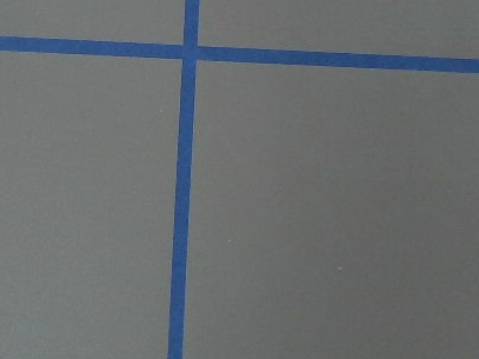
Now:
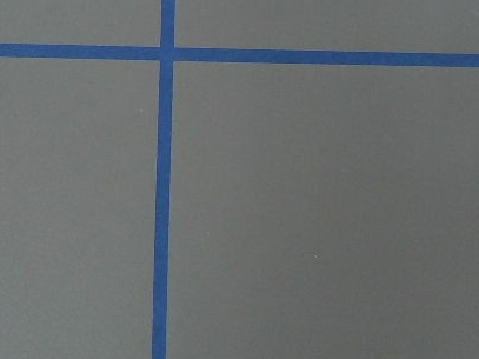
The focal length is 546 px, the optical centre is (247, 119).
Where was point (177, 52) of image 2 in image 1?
[200, 51]
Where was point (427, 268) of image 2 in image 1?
[455, 283]
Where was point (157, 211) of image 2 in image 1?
[176, 216]
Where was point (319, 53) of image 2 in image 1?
[349, 56]
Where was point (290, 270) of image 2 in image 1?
[312, 281]
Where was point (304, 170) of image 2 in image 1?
[330, 178]
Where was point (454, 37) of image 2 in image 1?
out of view
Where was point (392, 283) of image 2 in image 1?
[418, 297]
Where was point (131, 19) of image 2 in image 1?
[153, 15]
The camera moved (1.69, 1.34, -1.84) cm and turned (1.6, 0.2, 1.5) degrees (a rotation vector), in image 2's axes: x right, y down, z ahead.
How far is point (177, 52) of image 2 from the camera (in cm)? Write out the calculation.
Match in image 1: (200, 51)
Lens distortion: small
Without the rotation = (200, 51) rotated by (-1.6, -0.2, -1.5) degrees = (197, 68)
Parallax in x = 197 - 177 = 20 px
Pixels from centre = 197 - 247 = -50 px
Depth = (focal length × move right - pixels from centre × move ahead) / parallax = (546 × 1.69 - (-50) × (-1.84)) / 20 = (922.74 - 92) / 20 = 830.74 / 20 = 41.5 cm
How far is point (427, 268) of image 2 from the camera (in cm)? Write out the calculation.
Match in image 1: (455, 283)
Lens distortion: small
Without the rotation = (455, 283) rotated by (-1.6, -0.2, -1.5) degrees = (459, 294)
Parallax in x = 459 - 427 = 32 px
Pixels from centre = 459 - 247 = 212 px
Depth = (focal length × move right - pixels from centre × move ahead) / parallax = (546 × 1.69 - 212 × (-1.84)) / 32 = (922.74 - (-390.08)) / 32 = 1312.82 / 32 = 41.0 cm
